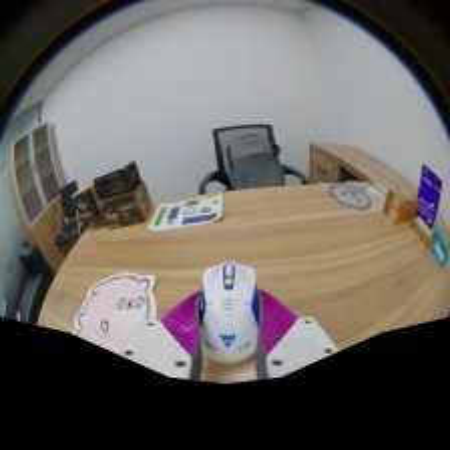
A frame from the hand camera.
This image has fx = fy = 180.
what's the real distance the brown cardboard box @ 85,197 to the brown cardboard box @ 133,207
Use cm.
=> 19.7
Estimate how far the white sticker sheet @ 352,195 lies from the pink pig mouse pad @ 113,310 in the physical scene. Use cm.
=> 67.6
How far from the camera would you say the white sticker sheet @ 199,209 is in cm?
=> 47.5
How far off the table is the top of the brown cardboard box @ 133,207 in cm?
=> 8.8
